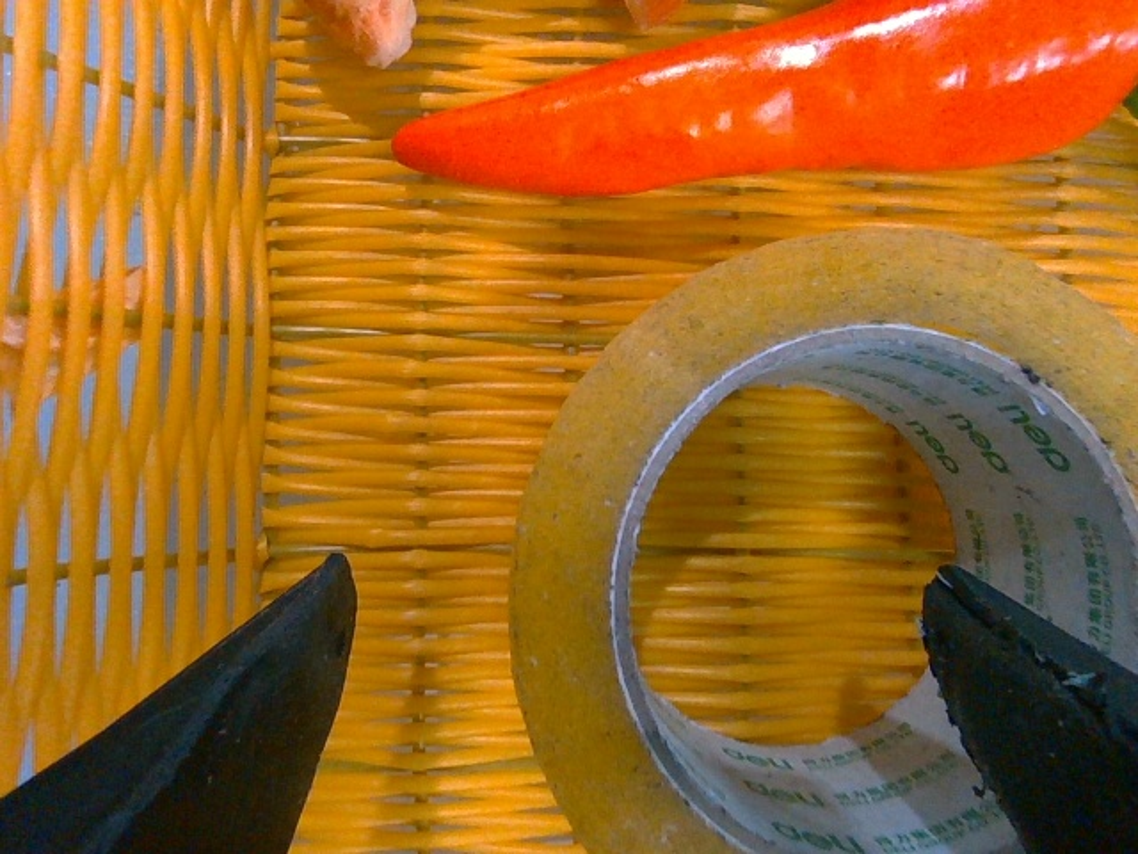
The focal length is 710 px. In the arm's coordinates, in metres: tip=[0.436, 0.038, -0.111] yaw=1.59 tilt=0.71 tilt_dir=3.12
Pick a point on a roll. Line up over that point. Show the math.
Roll: pixel (587, 534)
Spot straight below the gripper: (630, 586)
Offset right in the picture ~ -0.007 m
Offset up in the picture ~ 0.007 m
Picture right, in the arm's axes = (cos(yaw), sin(yaw)) = (cos(1.59), sin(1.59)) = (-0.019, 1.000)
Picture up, in the arm's axes = (-sin(yaw), cos(yaw)) = (-1.000, -0.019)
Move = offset right * picture right + offset up * picture up = -0.007 * (-0.019, 1.000) + 0.007 * (-1.000, -0.019) = (-0.007, -0.007) m
Goal = tip + move = (0.436, 0.038) + (-0.007, -0.007) = (0.429, 0.031) m
Length of the move = sqrt((-0.007)**2 + (-0.007)**2) = 0.010 m
Lined up to begin with (within 0.02 m)? 0.010 < 0.02, so yes
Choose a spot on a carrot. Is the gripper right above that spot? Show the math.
Carrot: pixel (765, 98)
Spot straight below the gripper: (630, 586)
Offset right in the picture ~ 0.026 m
Offset up in the picture ~ 0.088 m
Picture right, in the arm's axes = (cos(yaw), sin(yaw)) = (cos(1.59), sin(1.59)) = (-0.019, 1.000)
Picture up, in the arm's axes = (-sin(yaw), cos(yaw)) = (-1.000, -0.019)
Move = offset right * picture right + offset up * picture up = 0.026 * (-0.019, 1.000) + 0.088 * (-1.000, -0.019) = (-0.088, 0.024) m
Goal = tip + move = (0.436, 0.038) + (-0.088, 0.024) = (0.348, 0.062) m
Length of the move = sqrt((-0.088)**2 + 0.024**2) = 0.091 m
Lined up (within 0.02 m)? 0.091 >= 0.02, so no
